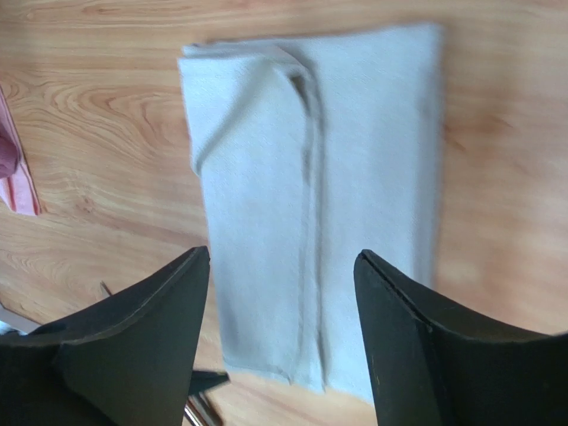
Please tell me whether the spot at pixel x=12, y=202 or the spot at pixel x=312, y=148 is farther from the camera.

spot at pixel x=12, y=202

What's the distance from my viewpoint to the spot at pixel x=435, y=141 (mm)?

203

How far is the spot at pixel x=12, y=202 located from the spot at pixel x=239, y=310 (mm)?

304

The spot at pixel x=239, y=310 — depth (mm)?

318

The spot at pixel x=205, y=287: less than 100mm from camera? Write 1 for yes and 0 for no.

0

Estimate the real-world distance between the spot at pixel x=312, y=148 and the spot at pixel x=205, y=287. In mm, please.

124

Where along the depth axis is the spot at pixel x=193, y=236, counting from the camera (mm)?

315

